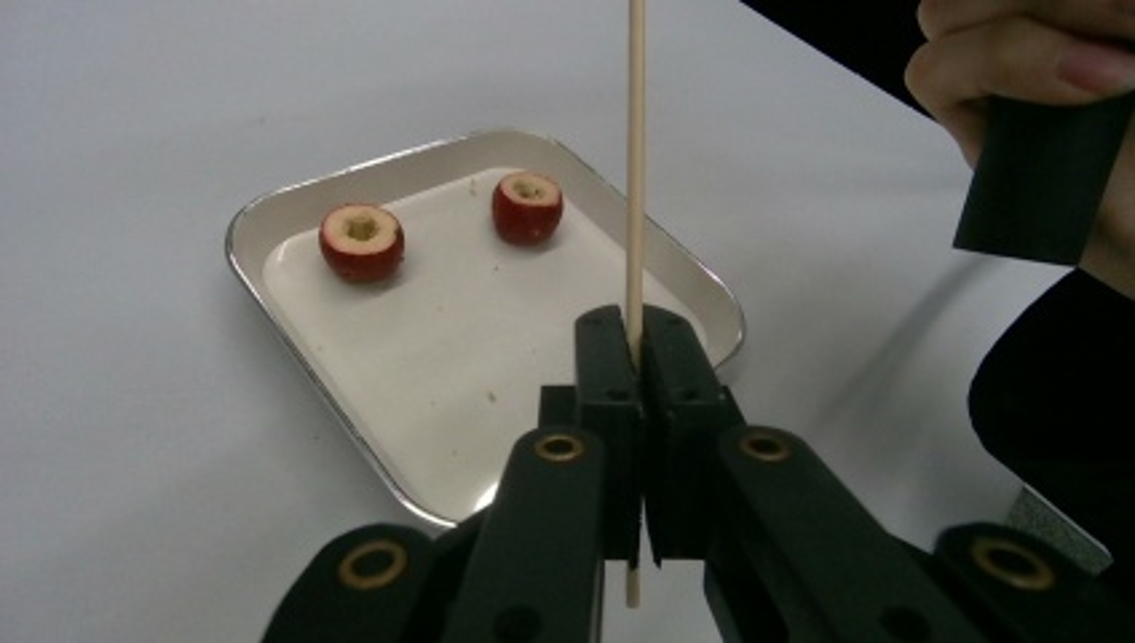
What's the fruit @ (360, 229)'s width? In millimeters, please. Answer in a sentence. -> The physical width of the fruit @ (360, 229) comes out to 28 millimeters.
